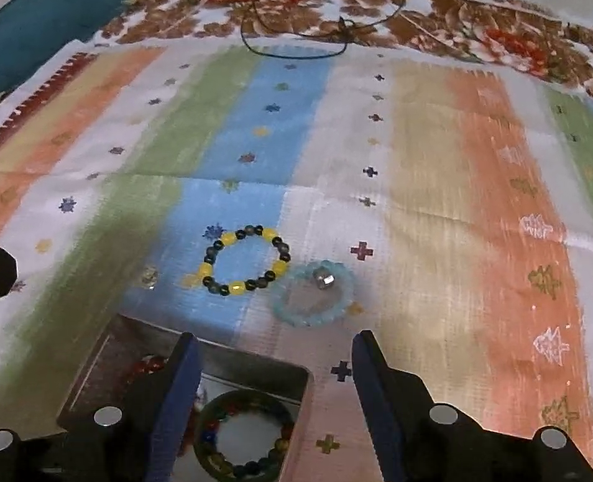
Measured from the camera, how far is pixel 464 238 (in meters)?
0.352

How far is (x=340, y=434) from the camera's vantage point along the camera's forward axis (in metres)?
0.244

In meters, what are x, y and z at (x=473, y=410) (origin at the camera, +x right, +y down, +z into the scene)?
(0.135, 0.126, 0.247)

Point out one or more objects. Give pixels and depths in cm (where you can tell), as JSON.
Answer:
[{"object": "yellow-and-black bracelet", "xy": [244, 260]}, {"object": "red bead bracelet", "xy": [147, 366]}, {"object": "small earring", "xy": [148, 275], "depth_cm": 33.6}, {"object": "multicolour bead bracelet", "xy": [243, 435]}, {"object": "shallow metal tin", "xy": [258, 364], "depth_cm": 22.6}, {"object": "pale blue bracelet", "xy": [313, 293]}]

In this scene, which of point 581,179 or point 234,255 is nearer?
point 234,255

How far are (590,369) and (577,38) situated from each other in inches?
33.54

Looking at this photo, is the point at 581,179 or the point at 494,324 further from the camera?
the point at 581,179

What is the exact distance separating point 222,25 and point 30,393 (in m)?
0.772

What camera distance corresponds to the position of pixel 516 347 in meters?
0.279

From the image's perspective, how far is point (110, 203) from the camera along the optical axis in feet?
1.309

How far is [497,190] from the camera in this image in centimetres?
39.8

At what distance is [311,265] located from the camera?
33.8 cm

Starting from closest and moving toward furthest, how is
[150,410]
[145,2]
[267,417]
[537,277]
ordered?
1. [150,410]
2. [267,417]
3. [537,277]
4. [145,2]

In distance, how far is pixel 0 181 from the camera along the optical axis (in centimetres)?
44.1

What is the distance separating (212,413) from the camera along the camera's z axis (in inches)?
9.84

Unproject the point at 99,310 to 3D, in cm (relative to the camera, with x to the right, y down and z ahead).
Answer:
(-17.7, 6.2, 30.8)

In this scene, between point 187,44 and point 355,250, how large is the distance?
0.599 metres

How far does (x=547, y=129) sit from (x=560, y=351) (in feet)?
1.272
